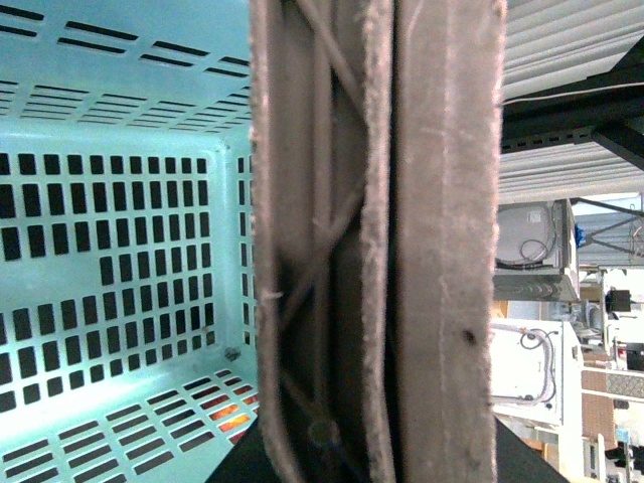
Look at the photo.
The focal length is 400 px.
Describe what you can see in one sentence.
A dark, worn-looking gripper part with holes along its edges fills the middle of the view, with a pale mint slotted basket on the left and a cluttered room with white and grey equipment on the right.
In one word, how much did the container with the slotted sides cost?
Unknown
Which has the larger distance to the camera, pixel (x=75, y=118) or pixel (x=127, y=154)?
Pixel (x=127, y=154)
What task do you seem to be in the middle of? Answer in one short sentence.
I seem to be reaching over a mint-coloured slotted basket, perhaps to pick up or drop something, but a single photo doesn't make the task certain.
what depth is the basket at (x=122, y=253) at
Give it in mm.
282mm
